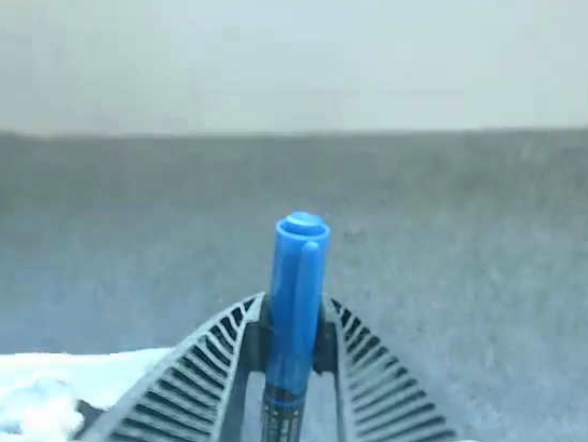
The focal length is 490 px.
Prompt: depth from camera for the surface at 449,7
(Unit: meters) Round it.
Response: 0.39m

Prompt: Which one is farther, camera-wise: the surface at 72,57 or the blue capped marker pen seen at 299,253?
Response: the surface at 72,57

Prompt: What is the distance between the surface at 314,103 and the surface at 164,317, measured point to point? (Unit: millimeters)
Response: 252mm

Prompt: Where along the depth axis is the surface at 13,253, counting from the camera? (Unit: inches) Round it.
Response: 18in

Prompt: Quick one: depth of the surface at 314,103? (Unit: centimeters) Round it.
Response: 49cm

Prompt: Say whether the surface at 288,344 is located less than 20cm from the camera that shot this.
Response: yes

